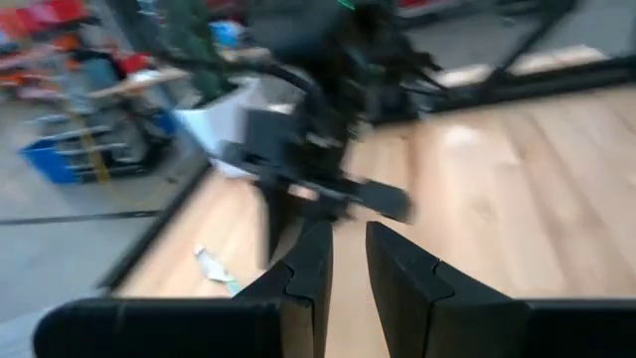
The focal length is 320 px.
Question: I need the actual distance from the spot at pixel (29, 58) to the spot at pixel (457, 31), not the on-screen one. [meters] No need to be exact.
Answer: 3.73 meters.

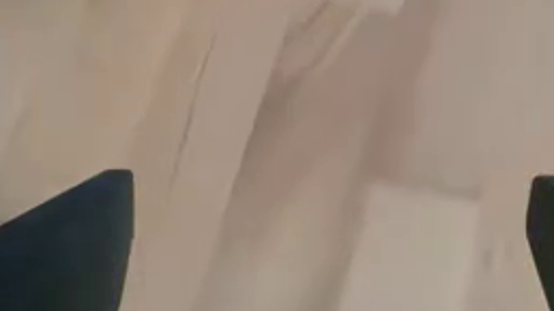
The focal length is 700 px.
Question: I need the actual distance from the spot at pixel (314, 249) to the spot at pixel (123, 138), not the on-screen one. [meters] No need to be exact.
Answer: 0.09 meters.

